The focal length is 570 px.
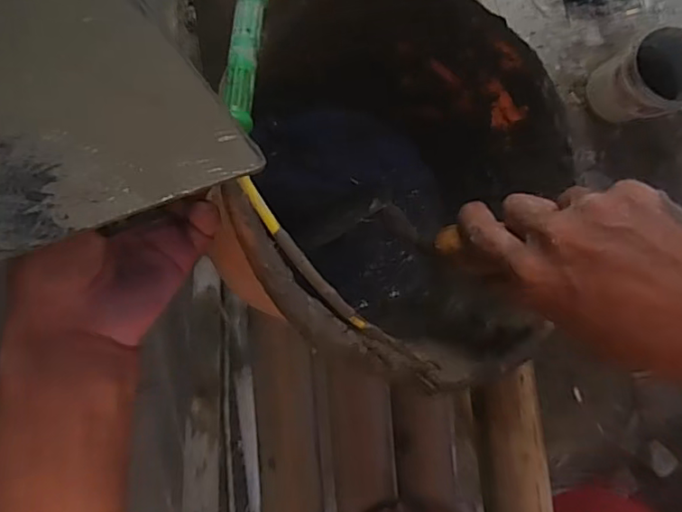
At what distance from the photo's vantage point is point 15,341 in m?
0.257

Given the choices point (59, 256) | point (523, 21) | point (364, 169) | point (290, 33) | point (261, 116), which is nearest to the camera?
point (59, 256)

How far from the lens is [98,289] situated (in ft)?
0.902

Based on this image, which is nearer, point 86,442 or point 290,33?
point 86,442

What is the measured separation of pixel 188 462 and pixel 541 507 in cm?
57.4

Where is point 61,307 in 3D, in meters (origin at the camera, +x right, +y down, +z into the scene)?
(-0.130, 0.023, 0.261)

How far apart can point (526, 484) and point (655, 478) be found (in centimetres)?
202.4

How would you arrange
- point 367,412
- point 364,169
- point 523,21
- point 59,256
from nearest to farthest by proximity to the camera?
point 59,256
point 364,169
point 367,412
point 523,21

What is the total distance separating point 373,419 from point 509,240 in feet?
1.079

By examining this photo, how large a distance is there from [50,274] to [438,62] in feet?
1.179

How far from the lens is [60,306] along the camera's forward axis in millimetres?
261

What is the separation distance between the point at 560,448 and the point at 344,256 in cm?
200.6

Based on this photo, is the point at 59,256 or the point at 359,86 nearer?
the point at 59,256

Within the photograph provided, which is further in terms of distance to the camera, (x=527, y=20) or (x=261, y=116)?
(x=527, y=20)

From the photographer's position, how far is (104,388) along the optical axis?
0.889 ft

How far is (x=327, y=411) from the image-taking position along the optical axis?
0.602m

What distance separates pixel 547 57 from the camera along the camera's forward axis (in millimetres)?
2145

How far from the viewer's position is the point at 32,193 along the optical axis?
22.1cm

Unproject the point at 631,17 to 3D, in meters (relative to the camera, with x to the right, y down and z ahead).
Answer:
(1.191, -0.996, 2.359)

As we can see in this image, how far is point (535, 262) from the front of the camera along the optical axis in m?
0.314

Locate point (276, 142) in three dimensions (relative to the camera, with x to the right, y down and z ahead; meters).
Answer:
(-0.061, -0.107, 0.517)

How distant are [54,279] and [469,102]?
0.377 metres

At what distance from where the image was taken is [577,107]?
2293 millimetres
